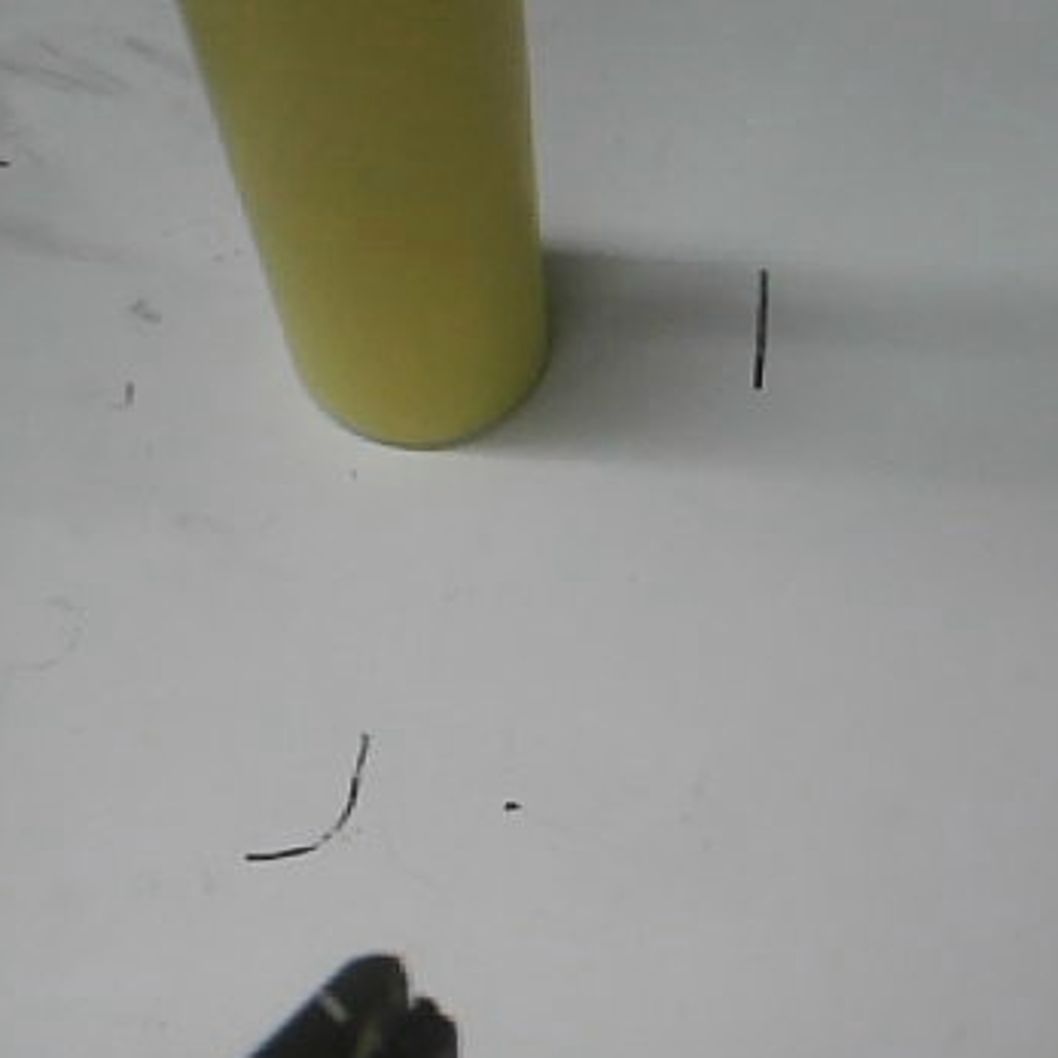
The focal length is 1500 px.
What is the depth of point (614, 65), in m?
0.431
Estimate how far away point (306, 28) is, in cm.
25.5
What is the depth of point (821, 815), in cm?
33.6
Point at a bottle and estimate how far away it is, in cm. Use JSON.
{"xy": [364, 68], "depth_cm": 26.5}
